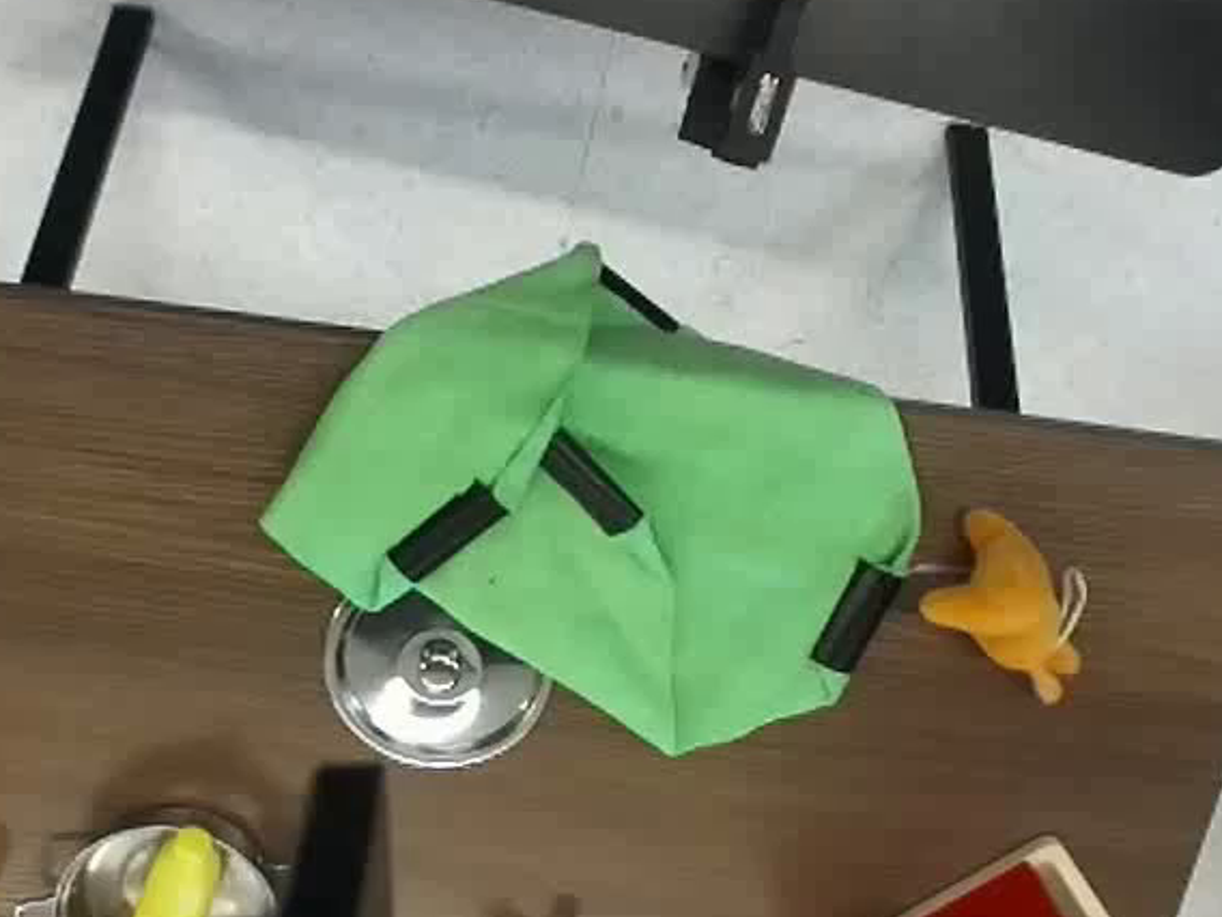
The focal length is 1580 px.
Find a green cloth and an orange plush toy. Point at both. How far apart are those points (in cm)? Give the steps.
Green cloth: at (732, 534), depth ~ 60.7 cm
Orange plush toy: at (1007, 603), depth ~ 60.2 cm
Gap in the image plane ~ 10.8 cm
Depth gap = 60.7 - 60.2 = 0.5 cm
Distance = sqrt(gap in the image plane**2 + depth gap**2) = sqrt(10.8**2 + 0.5**2) = 10.8 cm
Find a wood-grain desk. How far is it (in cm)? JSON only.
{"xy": [41, 552], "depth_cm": 64.9}
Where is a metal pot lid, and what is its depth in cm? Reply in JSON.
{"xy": [437, 698], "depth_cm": 66.8}
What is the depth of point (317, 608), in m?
0.656
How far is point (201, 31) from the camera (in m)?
1.217
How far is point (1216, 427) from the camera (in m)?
1.309
